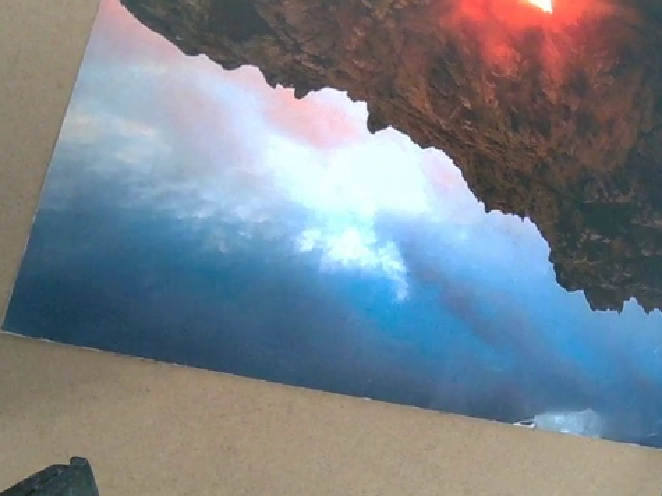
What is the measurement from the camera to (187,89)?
19.7 centimetres

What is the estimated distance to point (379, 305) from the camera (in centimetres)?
20.1

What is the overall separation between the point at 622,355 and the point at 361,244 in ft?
0.372

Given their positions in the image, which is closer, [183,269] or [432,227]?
[183,269]

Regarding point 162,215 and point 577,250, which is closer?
point 162,215

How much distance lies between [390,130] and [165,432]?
125 millimetres

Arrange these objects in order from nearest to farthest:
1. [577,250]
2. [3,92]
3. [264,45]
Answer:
[3,92], [264,45], [577,250]

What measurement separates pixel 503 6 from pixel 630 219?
3.95 inches

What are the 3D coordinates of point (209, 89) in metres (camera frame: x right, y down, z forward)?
(-0.039, -0.051, 0.199)

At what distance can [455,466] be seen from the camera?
0.648ft

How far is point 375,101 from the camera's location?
0.216 m

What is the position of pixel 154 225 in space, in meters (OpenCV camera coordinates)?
(-0.053, -0.007, 0.185)

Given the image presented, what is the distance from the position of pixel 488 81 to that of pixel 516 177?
3.9cm

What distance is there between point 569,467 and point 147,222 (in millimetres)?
168

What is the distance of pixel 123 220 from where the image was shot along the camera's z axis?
7.20 inches

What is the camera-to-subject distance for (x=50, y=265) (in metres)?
0.175

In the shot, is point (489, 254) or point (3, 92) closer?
point (3, 92)

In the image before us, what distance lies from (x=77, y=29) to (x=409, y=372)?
0.490ft

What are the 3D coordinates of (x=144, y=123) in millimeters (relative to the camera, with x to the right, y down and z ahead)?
(-57, -38, 191)

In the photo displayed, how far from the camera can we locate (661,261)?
241mm

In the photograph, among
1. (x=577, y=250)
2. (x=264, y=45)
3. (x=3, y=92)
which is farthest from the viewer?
(x=577, y=250)

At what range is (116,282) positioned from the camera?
0.179 meters

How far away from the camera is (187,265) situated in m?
0.186
